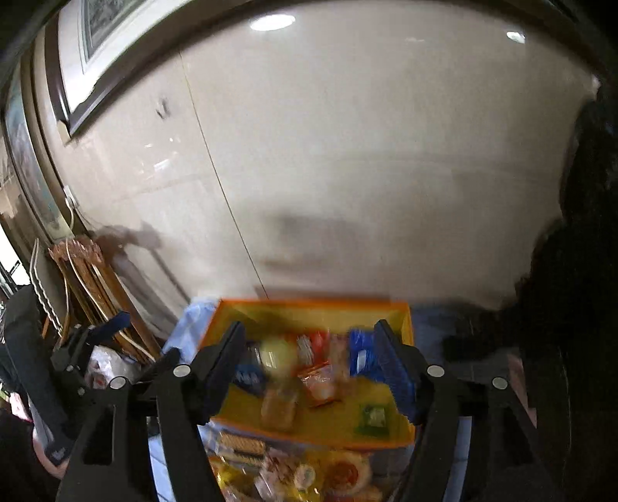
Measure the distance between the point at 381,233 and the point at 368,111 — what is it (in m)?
0.176

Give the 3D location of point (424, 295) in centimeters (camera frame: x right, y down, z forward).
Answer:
(21.4, 6.4, 41.1)

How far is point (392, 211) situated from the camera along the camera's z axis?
0.313 m

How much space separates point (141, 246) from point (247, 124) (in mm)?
460

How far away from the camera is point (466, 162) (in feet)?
0.768

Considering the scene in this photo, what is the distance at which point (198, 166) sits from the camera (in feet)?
1.064

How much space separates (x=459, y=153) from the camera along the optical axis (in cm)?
23.0

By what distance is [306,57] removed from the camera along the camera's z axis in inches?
7.62

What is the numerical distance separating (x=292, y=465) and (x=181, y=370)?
1.099 ft

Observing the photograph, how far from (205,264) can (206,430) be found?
0.352 m

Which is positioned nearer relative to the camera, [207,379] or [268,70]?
[207,379]

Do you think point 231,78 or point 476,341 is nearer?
point 231,78

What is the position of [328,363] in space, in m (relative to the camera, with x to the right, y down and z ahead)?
(0.030, 0.175, 0.387)

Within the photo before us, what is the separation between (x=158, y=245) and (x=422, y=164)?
56.5 cm

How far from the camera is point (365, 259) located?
0.385m

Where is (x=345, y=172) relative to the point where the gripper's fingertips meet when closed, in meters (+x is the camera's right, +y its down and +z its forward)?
(0.043, -0.151, 0.161)

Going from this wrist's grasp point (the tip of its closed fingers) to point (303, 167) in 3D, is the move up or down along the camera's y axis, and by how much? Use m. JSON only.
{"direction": "up", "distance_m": 0.161}

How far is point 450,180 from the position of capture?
10.16 inches

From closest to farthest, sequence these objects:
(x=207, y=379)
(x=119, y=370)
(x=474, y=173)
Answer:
(x=207, y=379) < (x=474, y=173) < (x=119, y=370)

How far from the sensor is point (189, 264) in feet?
1.675

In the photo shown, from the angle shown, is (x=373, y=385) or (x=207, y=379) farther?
(x=373, y=385)

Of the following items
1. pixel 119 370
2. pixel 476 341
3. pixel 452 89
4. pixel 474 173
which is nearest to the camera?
pixel 452 89

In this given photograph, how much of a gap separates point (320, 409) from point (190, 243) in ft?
1.340

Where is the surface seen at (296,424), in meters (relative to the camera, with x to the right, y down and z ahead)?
(-0.024, 0.265, 0.325)

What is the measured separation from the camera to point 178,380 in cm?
6.4

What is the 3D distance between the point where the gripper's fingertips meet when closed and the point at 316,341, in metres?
0.308

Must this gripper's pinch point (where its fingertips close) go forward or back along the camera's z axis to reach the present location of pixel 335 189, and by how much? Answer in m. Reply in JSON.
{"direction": "forward", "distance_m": 0.182}
